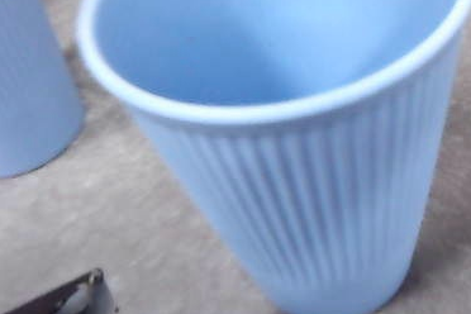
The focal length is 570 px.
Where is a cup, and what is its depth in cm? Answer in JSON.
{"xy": [288, 115], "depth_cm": 9.7}
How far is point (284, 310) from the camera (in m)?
0.19
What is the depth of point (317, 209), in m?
0.12
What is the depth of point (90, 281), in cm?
11.8
